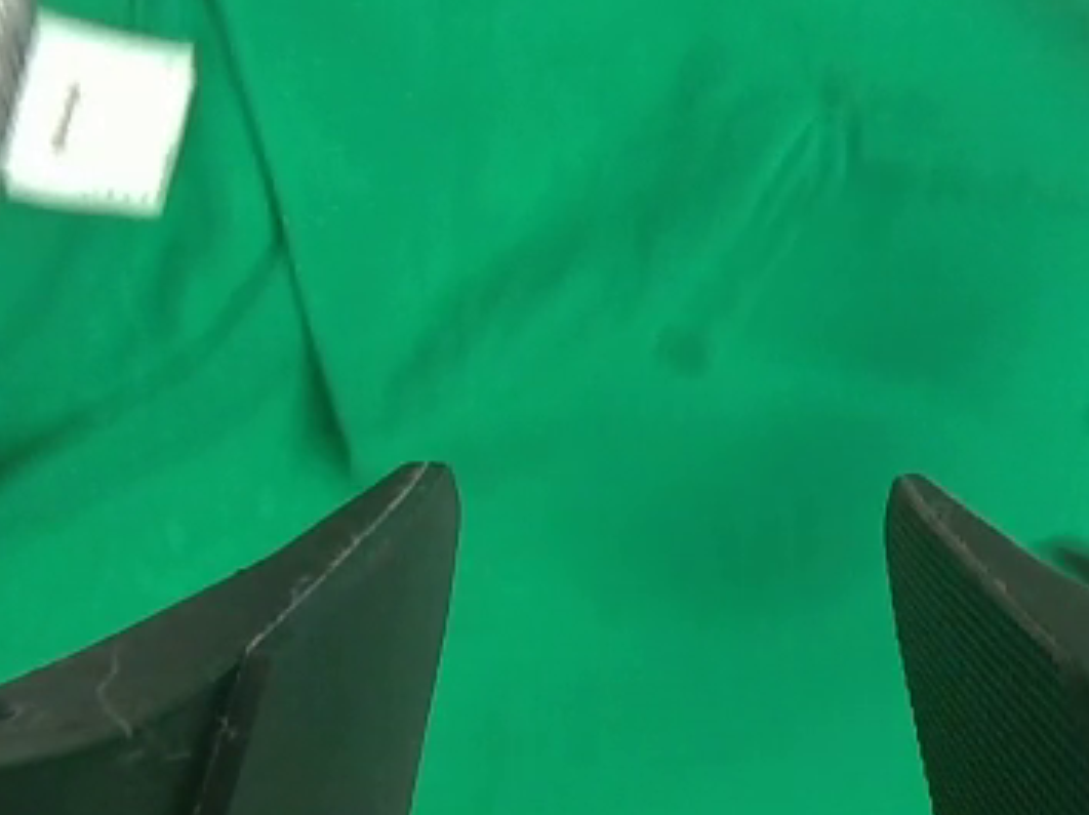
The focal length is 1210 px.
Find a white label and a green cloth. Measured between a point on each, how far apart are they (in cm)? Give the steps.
White label: at (103, 99), depth ~ 22.5 cm
Green cloth: at (678, 167), depth ~ 31.4 cm
Offset across the image ~ 10.9 cm
Depth offset = 31.4 - 22.5 = 8.9 cm
Total distance = sqrt(offset across the image**2 + depth offset**2) = sqrt(10.9**2 + 8.9**2) = 14.1 cm
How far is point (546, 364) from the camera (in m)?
0.312
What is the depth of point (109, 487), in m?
0.257
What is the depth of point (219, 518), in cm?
27.4
